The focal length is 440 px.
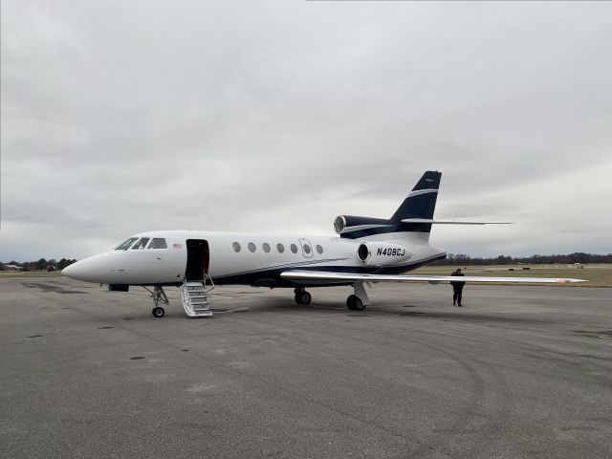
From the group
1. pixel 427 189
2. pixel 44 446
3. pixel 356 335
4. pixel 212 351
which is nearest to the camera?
pixel 44 446

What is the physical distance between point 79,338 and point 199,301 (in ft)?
16.5

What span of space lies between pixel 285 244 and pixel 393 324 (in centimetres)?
715

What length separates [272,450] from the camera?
13.5 ft

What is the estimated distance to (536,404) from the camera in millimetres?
5570

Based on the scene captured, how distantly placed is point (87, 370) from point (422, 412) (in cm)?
551

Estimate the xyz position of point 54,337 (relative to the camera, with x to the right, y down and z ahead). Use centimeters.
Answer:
(-644, 275, 1129)

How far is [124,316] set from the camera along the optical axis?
1581cm

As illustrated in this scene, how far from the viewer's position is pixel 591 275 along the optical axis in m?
53.0

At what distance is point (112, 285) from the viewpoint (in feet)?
49.4

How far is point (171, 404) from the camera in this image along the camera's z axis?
5500 millimetres

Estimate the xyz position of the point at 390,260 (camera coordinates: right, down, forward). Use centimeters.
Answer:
(419, 154, 2188)

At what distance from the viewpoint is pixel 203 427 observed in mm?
4699

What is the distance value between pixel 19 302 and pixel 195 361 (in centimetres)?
1998

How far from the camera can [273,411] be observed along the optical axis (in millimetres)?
5234

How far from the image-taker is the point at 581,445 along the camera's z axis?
4.28 metres

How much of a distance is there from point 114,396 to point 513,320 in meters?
12.9

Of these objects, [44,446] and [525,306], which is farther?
[525,306]

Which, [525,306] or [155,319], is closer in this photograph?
[155,319]

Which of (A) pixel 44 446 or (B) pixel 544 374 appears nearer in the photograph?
(A) pixel 44 446

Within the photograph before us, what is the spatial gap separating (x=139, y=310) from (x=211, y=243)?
4.64 meters

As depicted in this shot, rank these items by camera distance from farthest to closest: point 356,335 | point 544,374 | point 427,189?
point 427,189, point 356,335, point 544,374

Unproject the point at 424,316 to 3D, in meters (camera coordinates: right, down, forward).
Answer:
(4.23, 3.13, 15.80)
